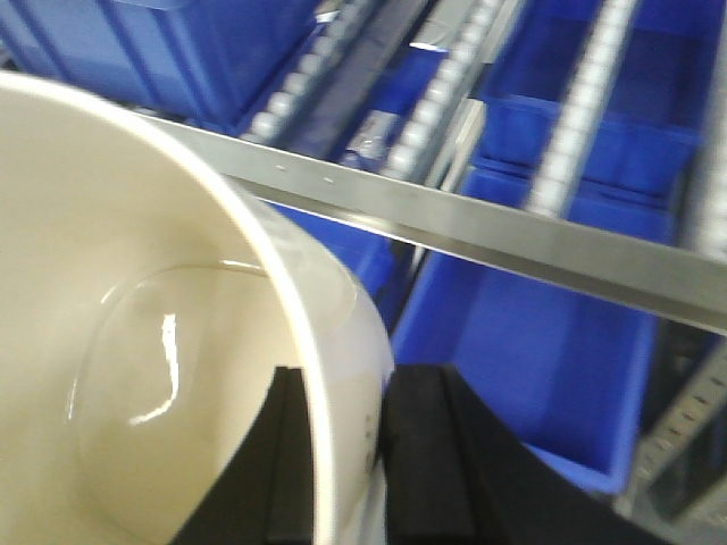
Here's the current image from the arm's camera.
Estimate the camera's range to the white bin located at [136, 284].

Roughly 7.1 inches from the viewpoint.

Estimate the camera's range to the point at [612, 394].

Roughly 34.3 inches from the viewpoint.

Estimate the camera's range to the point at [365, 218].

Roughly 22.6 inches from the viewpoint.

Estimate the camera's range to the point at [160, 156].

Roughly 4.9 inches from the viewpoint.

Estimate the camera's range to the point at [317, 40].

Roughly 27.5 inches from the viewpoint.

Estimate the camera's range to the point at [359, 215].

Roughly 22.7 inches from the viewpoint.

